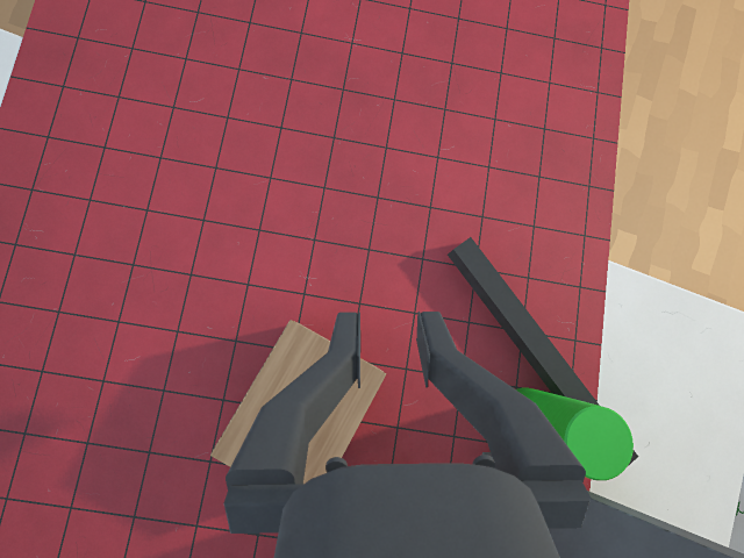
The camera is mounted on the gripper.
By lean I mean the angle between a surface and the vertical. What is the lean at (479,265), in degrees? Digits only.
90
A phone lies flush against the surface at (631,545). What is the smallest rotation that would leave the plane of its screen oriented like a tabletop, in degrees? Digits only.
67
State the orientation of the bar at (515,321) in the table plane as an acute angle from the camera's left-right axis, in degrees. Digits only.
54
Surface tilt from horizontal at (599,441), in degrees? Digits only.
0
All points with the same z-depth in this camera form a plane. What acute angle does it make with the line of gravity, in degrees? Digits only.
81
